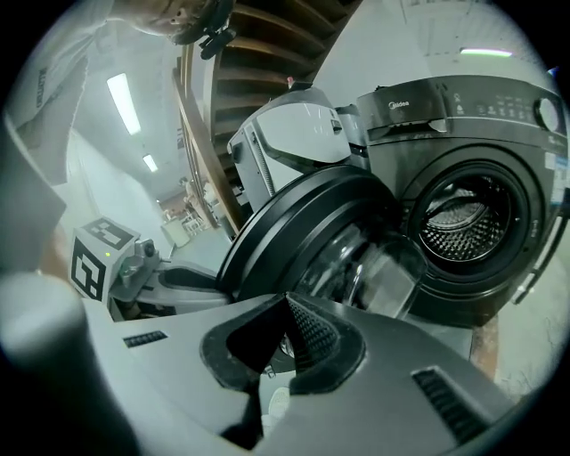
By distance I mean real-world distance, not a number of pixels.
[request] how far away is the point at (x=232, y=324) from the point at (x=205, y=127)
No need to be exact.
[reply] 64 in
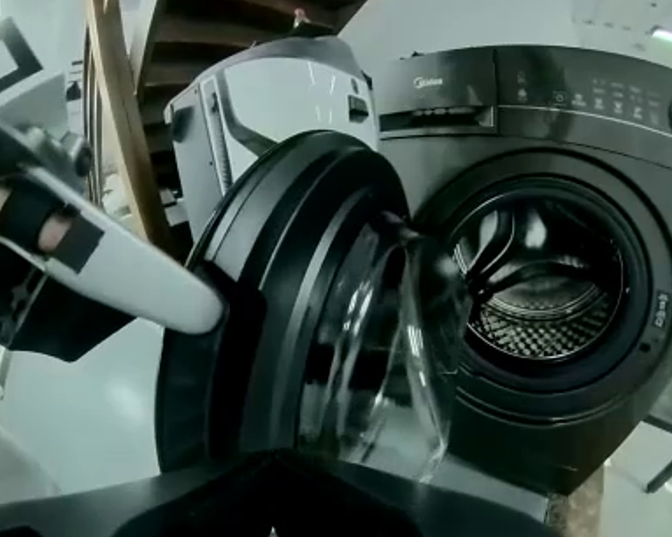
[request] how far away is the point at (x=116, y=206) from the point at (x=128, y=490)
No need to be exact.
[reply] 81 in
